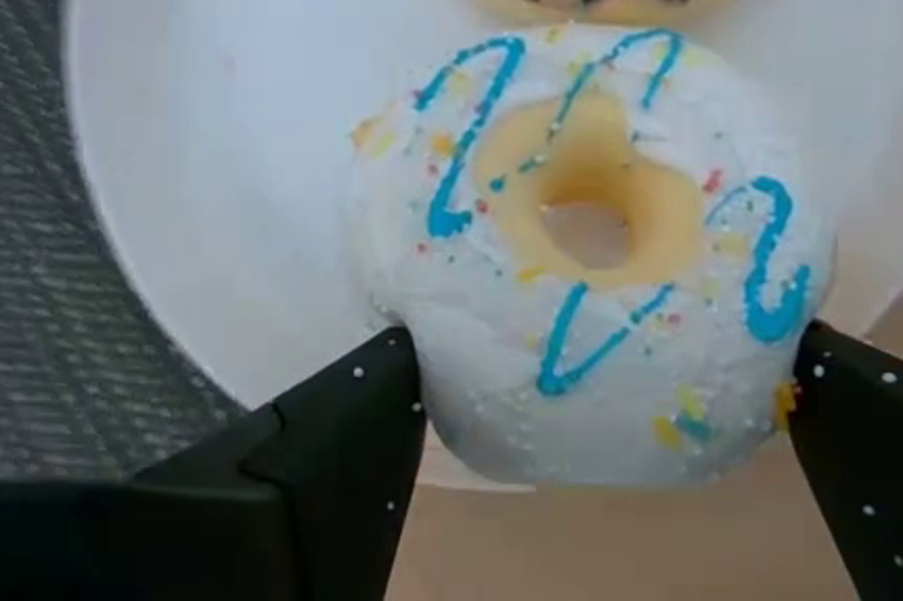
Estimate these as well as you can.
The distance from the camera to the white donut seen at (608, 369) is 0.08 meters.
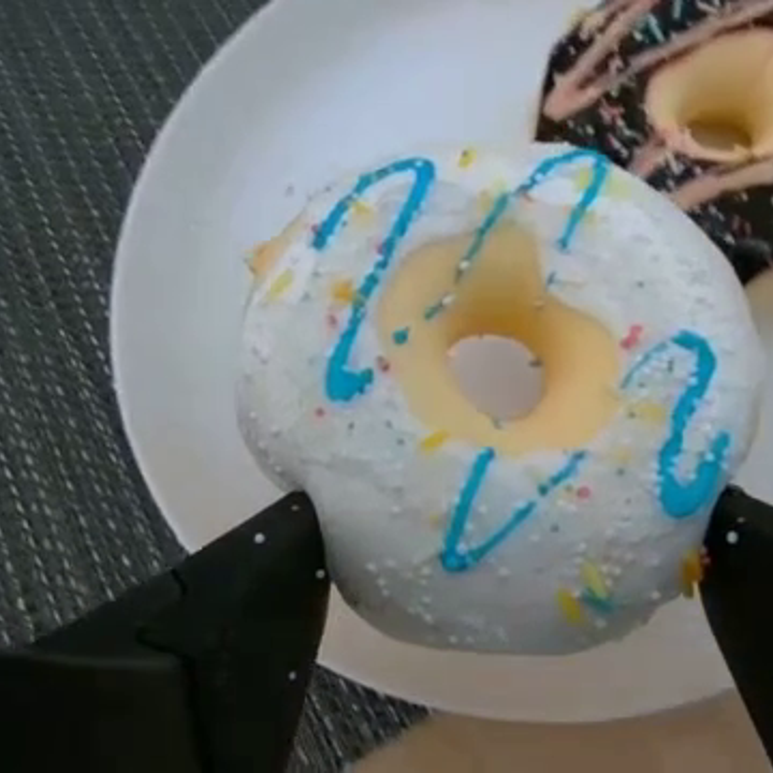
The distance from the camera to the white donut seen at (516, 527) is 0.08 meters.
